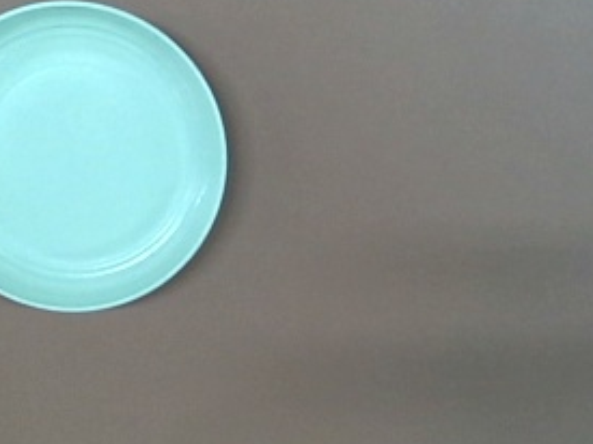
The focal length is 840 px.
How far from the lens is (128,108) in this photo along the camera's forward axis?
20.99 inches

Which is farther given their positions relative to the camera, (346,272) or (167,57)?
(346,272)

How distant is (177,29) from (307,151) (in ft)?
0.384

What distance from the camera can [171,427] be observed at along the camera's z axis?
1.931 ft

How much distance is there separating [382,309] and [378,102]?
142 millimetres

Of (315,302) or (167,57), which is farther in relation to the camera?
(315,302)

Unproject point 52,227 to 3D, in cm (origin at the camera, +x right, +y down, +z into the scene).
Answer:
(-16.3, 0.4, 54.2)

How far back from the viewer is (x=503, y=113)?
57.1 centimetres

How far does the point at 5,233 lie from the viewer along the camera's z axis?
537 mm

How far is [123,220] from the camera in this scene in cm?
54.8

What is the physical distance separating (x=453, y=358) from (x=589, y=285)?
0.105 metres

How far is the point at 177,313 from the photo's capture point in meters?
0.571

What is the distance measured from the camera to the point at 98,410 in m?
0.579

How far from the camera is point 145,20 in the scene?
1.730ft

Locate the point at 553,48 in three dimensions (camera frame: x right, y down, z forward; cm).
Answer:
(16.5, -11.3, 56.6)

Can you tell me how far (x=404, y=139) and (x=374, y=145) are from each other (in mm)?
20

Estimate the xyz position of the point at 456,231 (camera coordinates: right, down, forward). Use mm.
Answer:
(106, 6, 584)

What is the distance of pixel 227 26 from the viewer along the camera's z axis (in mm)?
535

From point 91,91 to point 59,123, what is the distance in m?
0.030

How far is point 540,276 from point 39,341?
1.142ft
